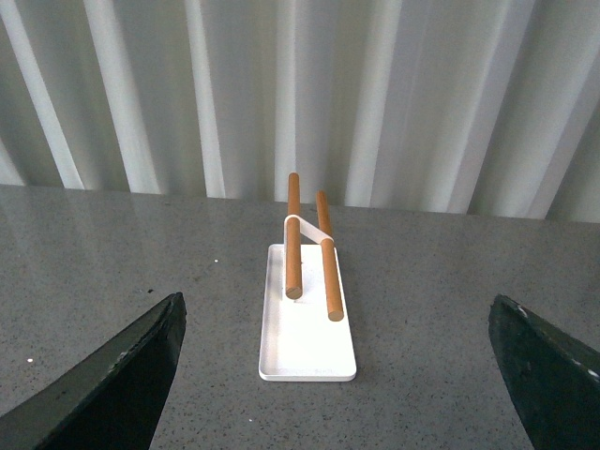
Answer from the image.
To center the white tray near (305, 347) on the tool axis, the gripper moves 0.2cm left and 26.7cm down.
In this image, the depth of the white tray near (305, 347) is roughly 43.7cm.
